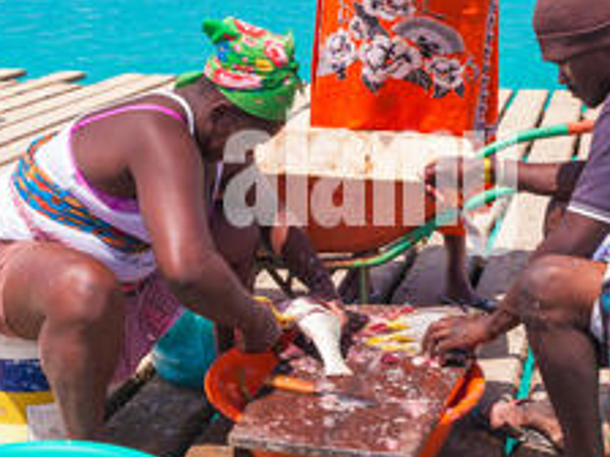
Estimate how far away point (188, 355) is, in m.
3.14
